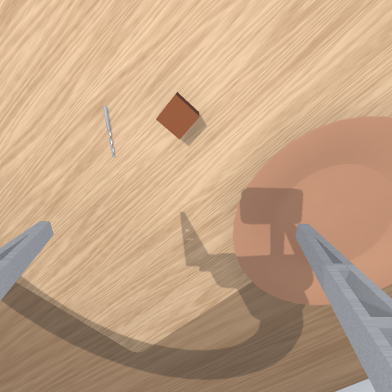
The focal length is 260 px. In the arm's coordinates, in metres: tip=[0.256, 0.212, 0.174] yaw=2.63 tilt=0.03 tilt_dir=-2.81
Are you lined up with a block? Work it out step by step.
Block: at (178, 116)
Spot straight below the gripper: (185, 136)
Offset right in the image ≈ -0.005 m
Offset up in the image ≈ 0.023 m
Image right, in the arm's axes = (cos(yaw), sin(yaw)) = (cos(2.63), sin(2.63)) = (-0.872, 0.490)
Image up, in the arm's axes = (-sin(yaw), cos(yaw)) = (-0.490, -0.872)
Move = offset right × image right + offset up × image up = -0.005 × (-0.872, 0.490) + 0.023 × (-0.490, -0.872) = (-0.007, -0.023) m
Goal = tip + move = (0.256, 0.212) + (-0.007, -0.023) = (0.249, 0.189) m
Distance to move = √((-0.007)² + (-0.023)²) = 0.024 m
Lined up (within 0.02 m)? 0.024 ≥ 0.02, so no
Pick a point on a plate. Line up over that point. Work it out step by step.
Plate: at (350, 200)
Spot straight below the gripper: (185, 136)
Offset right in the image ≈ 0.184 m
Offset up in the image ≈ -0.071 m
Image right, in the arm's axes = (cos(yaw), sin(yaw)) = (cos(2.63), sin(2.63)) = (-0.872, 0.490)
Image up, in the arm's axes = (-sin(yaw), cos(yaw)) = (-0.490, -0.872)
Move = offset right × image right + offset up × image up = 0.184 × (-0.872, 0.490) + (-0.071) × (-0.490, -0.872) = (-0.126, 0.152) m
Goal = tip + move = (0.256, 0.212) + (-0.126, 0.152) = (0.130, 0.364) m
Distance to move = √((-0.126)² + 0.152²) = 0.197 m
Lined up already (within 0.02 m)? 0.197 ≥ 0.02, so no
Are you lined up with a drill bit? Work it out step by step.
Drill bit: at (109, 129)
Spot straight below the gripper: (185, 136)
Offset right in the image ≈ -0.075 m
Offset up in the image ≈ 0.007 m
Image right, in the arm's axes = (cos(yaw), sin(yaw)) = (cos(2.63), sin(2.63)) = (-0.872, 0.490)
Image up, in the arm's axes = (-sin(yaw), cos(yaw)) = (-0.490, -0.872)
Move = offset right × image right + offset up × image up = -0.075 × (-0.872, 0.490) + 0.007 × (-0.490, -0.872) = (0.062, -0.043) m
Goal = tip + move = (0.256, 0.212) + (0.062, -0.043) = (0.318, 0.169) m
Distance to move = √(0.062² + (-0.043)²) = 0.075 m
Lined up (within 0.02 m)? 0.075 ≥ 0.02, so no
